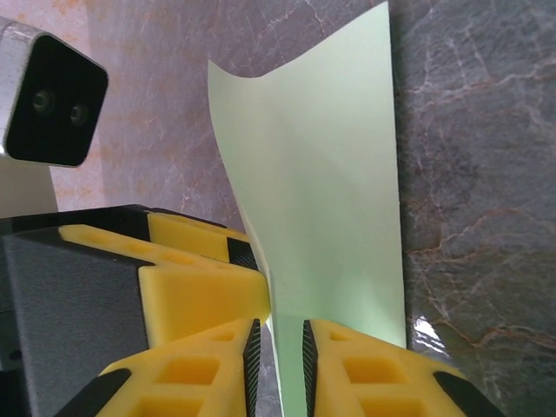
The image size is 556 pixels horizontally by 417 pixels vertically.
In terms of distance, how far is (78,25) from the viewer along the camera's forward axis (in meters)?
0.64

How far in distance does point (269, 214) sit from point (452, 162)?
7.6 cm

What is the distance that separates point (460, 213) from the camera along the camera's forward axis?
81 millimetres

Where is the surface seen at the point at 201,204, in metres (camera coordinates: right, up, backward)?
(-0.051, 0.001, -0.218)

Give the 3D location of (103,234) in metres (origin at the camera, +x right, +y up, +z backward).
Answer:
(-0.054, -0.009, -0.103)

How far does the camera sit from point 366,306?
10.6 centimetres

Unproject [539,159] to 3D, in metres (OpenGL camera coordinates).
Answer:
(0.051, 0.009, -0.067)

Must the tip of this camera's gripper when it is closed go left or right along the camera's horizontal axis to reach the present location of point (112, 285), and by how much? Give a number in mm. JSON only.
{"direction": "left", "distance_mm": 42}

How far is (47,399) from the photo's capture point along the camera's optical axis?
3.31 inches

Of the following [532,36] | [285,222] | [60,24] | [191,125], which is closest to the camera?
[532,36]

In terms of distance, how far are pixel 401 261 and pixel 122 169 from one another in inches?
16.75

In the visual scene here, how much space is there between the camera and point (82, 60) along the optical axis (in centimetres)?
12.6

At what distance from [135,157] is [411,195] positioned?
34.1 centimetres

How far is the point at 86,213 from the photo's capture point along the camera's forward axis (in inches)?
5.53

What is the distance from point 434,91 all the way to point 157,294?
0.276 feet

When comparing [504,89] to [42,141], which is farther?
[42,141]

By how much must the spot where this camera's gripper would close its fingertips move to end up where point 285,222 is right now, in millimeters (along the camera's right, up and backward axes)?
(1, 28, -40)

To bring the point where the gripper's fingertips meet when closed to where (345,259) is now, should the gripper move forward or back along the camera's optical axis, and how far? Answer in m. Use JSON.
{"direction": "forward", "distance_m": 0.018}

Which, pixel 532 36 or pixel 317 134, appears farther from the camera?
pixel 317 134

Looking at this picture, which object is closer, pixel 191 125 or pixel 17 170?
pixel 17 170

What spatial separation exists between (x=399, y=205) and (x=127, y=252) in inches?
3.00

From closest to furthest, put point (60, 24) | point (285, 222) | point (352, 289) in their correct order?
point (352, 289) < point (285, 222) < point (60, 24)

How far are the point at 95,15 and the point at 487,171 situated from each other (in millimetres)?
599

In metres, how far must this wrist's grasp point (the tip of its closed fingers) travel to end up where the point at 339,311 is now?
0.03

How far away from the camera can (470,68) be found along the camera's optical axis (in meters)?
0.08

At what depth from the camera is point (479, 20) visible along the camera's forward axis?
73 mm

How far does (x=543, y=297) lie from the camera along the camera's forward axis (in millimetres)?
69
